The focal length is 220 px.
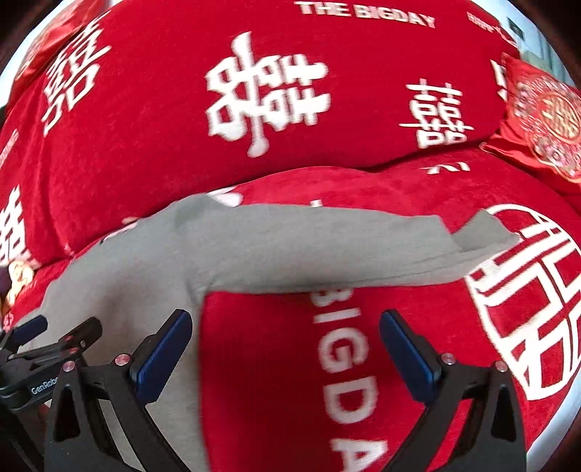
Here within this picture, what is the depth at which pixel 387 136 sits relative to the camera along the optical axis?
0.33 metres

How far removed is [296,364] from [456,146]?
1.605ft

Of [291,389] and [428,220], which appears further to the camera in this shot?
[428,220]

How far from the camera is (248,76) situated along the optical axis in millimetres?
260

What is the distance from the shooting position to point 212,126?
28.9 centimetres

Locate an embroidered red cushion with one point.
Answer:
(545,120)

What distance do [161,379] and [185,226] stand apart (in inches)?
8.82

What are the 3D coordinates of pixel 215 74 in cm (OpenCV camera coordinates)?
(-10.6, -26.2, 25.0)

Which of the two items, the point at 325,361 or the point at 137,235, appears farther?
the point at 137,235

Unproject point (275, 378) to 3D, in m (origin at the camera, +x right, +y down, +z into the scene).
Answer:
(-0.006, 0.088, 0.133)

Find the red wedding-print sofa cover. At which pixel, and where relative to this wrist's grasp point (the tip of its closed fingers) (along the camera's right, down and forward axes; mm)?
[276,363], offset (-7, 44, 11)

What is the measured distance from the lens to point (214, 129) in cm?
29.2

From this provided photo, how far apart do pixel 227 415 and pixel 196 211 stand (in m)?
0.25

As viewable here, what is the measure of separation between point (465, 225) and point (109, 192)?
580 millimetres

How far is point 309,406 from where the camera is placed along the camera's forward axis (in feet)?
0.38

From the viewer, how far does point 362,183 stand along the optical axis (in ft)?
1.05

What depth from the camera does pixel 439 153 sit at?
335mm

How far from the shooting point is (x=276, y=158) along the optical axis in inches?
13.64
